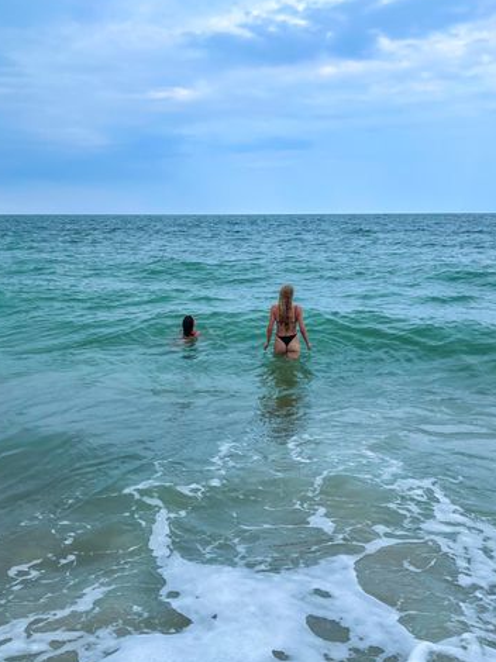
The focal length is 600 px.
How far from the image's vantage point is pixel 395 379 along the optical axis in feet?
35.0

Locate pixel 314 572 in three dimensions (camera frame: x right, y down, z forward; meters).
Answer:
(0.48, 1.75, 4.54)

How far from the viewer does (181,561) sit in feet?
15.4

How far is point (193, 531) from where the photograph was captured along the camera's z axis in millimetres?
5159

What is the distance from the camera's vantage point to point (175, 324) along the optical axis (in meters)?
15.4

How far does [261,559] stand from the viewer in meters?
4.70

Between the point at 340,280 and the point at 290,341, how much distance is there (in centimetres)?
1144

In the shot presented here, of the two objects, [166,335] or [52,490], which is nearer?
[52,490]

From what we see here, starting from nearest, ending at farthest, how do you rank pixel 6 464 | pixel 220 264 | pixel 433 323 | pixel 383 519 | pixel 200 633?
pixel 200 633
pixel 383 519
pixel 6 464
pixel 433 323
pixel 220 264

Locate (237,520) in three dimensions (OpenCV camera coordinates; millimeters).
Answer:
(-96, 1636, 5350)

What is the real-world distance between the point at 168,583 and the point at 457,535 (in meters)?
2.41

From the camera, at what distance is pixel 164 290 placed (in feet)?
69.3

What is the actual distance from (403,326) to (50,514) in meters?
10.5

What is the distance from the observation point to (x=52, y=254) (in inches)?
1420

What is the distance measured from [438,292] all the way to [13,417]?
1489 cm

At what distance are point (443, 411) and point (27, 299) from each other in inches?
566

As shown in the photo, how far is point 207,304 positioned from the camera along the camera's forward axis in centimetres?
1825

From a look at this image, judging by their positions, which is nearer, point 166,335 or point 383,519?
point 383,519

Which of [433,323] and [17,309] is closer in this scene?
[433,323]

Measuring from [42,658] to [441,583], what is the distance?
2699mm

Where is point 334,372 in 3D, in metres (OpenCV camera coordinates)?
(1.58, 0.75, 11.17)

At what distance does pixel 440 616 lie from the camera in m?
4.06

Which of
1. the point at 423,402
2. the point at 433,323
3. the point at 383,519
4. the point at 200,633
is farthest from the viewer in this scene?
the point at 433,323
